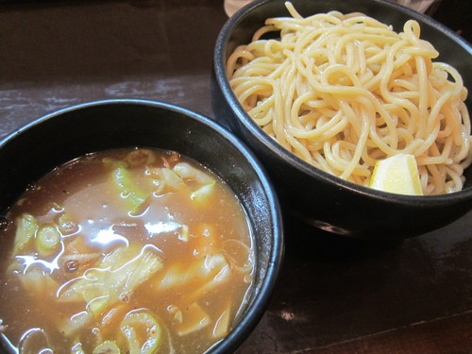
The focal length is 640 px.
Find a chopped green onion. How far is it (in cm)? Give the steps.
Position in the image: (128, 189)
Opposite edges: (115, 168), (140, 206)
Size in the image = sqrt((140 - 115)^2 + (206 - 168)^2) = 45 px
Physical size: about 2.6 cm
Depth = focal length * physical size / size in the image = 640 * 2.6 / 45 = 37.0 cm
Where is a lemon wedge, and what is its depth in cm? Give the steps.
Position in the image: (396, 176)
Opposite edges: (372, 173), (418, 178)
Size in the image = sqrt((418 - 372)^2 + (178 - 173)^2) = 46 px
Physical size: about 2.6 cm
Depth = focal length * physical size / size in the image = 640 * 2.6 / 46 = 36.2 cm
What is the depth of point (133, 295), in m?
0.336
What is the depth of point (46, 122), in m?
0.354
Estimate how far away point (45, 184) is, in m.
0.371
